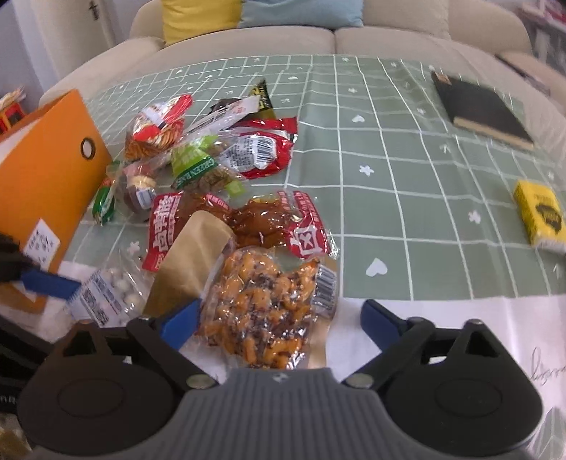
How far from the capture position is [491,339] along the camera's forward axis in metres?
0.063

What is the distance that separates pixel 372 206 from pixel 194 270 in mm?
137

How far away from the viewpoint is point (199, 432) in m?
0.037

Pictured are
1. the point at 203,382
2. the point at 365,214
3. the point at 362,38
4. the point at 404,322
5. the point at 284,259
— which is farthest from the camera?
the point at 362,38

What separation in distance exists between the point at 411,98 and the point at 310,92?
14.3cm

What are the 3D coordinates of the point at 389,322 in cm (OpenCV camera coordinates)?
(4.3, 3.7, 9.9)

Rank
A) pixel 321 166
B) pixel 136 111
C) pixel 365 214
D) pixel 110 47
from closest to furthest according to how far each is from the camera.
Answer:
pixel 365 214, pixel 321 166, pixel 136 111, pixel 110 47

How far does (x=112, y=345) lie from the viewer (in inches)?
2.82

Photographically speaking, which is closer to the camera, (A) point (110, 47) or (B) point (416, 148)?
(B) point (416, 148)

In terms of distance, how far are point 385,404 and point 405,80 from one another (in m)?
0.464

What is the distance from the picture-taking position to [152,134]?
8.71 inches

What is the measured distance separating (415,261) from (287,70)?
0.402 m

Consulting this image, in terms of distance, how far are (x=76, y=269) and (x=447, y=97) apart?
494 millimetres

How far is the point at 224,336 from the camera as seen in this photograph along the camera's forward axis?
0.429 feet

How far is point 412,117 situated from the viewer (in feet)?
0.932

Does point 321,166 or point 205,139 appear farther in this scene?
point 321,166

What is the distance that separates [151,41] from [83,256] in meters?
1.151

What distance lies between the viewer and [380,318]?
10.7 cm

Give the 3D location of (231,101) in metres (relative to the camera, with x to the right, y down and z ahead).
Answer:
(-0.058, -0.145, 0.278)

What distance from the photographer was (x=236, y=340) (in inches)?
5.02

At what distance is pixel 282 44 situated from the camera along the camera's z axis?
547 millimetres

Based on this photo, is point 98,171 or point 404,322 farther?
point 98,171

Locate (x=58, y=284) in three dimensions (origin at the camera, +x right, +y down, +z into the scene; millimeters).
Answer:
(-156, 36, 137)
